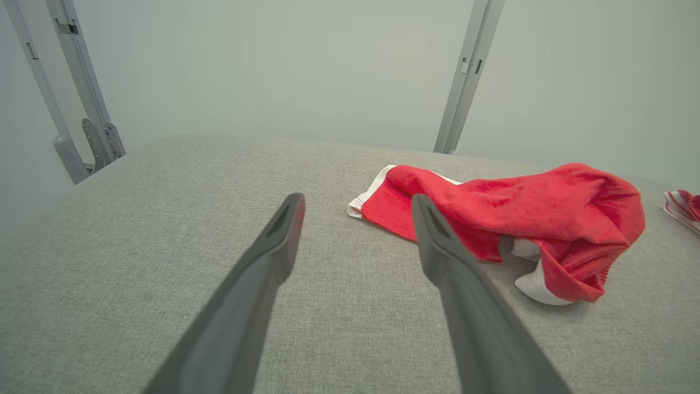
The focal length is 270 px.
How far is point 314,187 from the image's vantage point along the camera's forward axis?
1.082 ft

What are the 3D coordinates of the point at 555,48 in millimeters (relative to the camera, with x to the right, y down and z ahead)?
(522, -353, 652)

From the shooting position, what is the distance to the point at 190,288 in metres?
0.208

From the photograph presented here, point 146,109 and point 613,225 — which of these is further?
point 146,109

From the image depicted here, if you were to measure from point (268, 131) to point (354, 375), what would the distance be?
0.709 m

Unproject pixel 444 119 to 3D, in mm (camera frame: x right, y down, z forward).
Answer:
(269, -195, 752)

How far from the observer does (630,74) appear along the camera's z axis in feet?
2.212

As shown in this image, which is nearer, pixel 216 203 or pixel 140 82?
pixel 216 203

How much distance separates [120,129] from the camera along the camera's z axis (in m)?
0.779

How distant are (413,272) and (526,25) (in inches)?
28.28

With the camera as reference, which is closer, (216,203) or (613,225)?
(613,225)

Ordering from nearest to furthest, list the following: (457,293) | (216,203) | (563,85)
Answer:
(457,293), (216,203), (563,85)

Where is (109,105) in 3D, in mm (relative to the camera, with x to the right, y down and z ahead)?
(-691, -237, 740)

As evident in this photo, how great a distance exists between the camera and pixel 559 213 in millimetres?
199

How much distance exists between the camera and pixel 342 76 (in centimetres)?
69.6

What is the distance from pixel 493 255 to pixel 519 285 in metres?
0.033

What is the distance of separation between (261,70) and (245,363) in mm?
748

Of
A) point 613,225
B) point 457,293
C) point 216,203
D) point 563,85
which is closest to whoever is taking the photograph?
point 457,293

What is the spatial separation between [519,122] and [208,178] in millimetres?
807

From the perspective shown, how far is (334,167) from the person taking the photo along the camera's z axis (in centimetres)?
37.9

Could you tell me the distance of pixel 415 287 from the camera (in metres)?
0.225

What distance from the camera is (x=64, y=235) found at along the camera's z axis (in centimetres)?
24.1

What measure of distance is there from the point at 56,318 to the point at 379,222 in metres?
0.268
